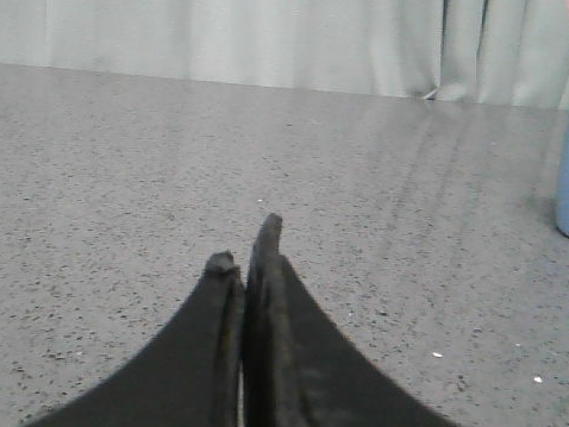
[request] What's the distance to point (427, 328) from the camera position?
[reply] Approx. 299 mm.
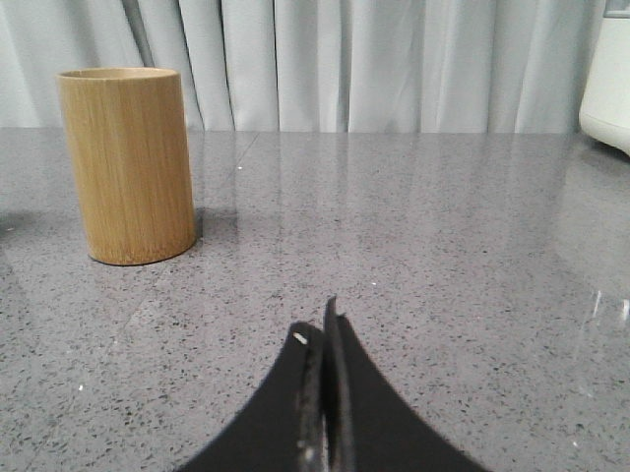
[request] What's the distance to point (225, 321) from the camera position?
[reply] Approx. 288 mm.
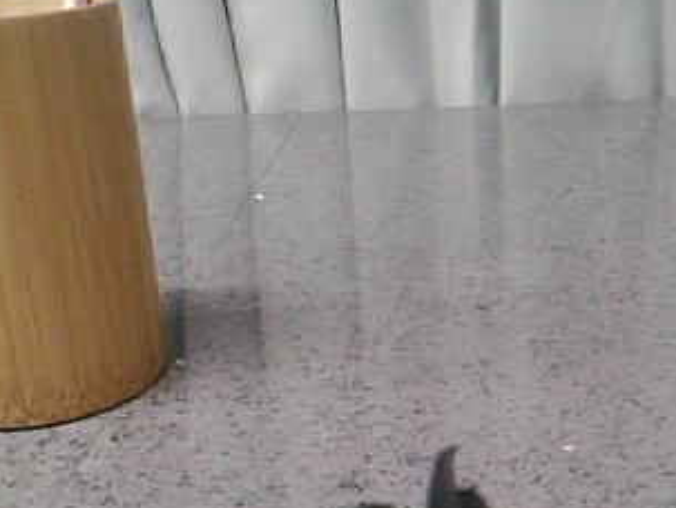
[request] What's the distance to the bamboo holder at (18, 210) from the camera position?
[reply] Approx. 339 mm.
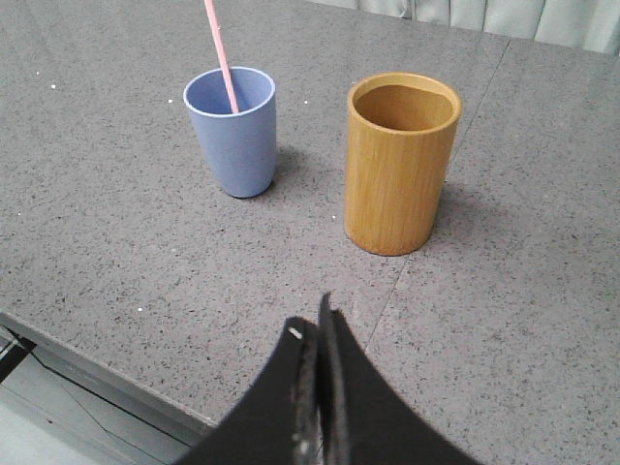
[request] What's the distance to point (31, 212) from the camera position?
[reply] Approx. 468 mm.
